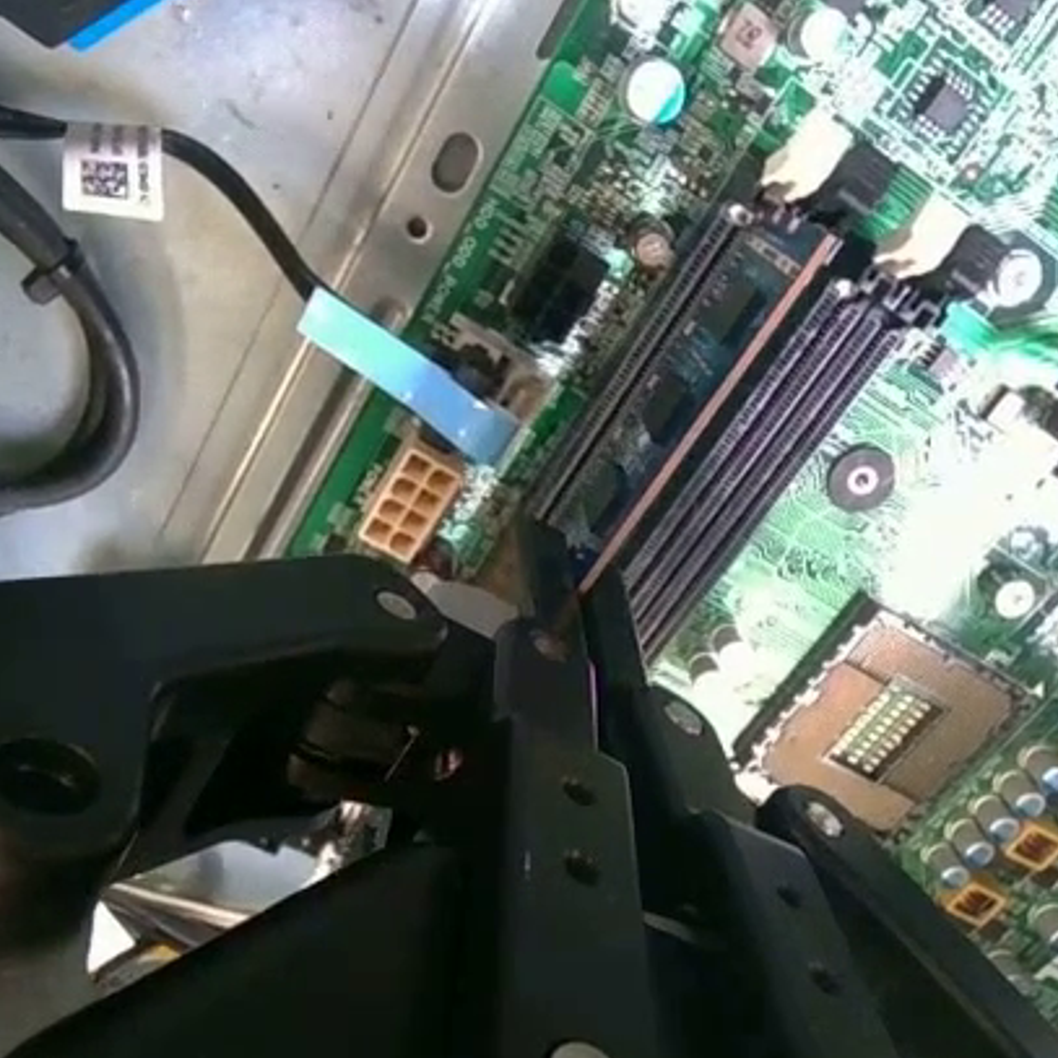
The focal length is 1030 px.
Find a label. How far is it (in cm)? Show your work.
Position in the image: (113, 162)
Opposite edges: (63, 174), (162, 174)
Span in the image = 162 - 63 = 99 px
Real span ≈ 1.3 cm
Depth = focal length * real span / span in the image = 1030 * 1.3 / 99 = 13.5 cm
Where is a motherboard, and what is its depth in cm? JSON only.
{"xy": [905, 321], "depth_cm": 15.7}
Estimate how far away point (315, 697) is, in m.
0.10
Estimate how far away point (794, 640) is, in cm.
19.3
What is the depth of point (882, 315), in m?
0.16
